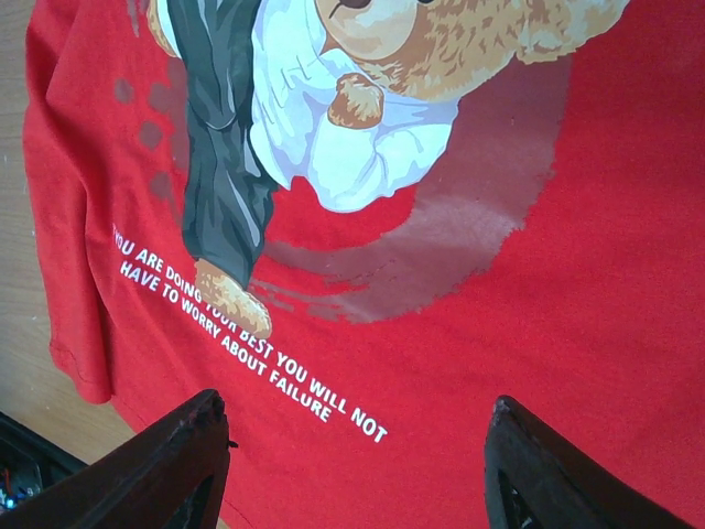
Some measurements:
Operator: To have my jaws aim straight at the bear @ (336, 94), which way in my camera view: up or down?
Robot: Up
Operator: How far ahead of the fingertips is the red cloth @ (581, 322), measured along the gripper's pointing direction? I need it in centimetres.
Robot: 6.4 centimeters
Operator: In which direction and by how much should the end effector translate sideways to align with the red cloth @ (581, 322)? I need it in centimetres.
Robot: Right by 8.4 centimeters
Operator: is the bear @ (336, 94) left of the jaws
Robot: Yes
Operator: Along the tool's pointing axis, how far past the tip is the bear @ (336, 94)? I need it in centimetres.
Robot: 13.6 centimeters
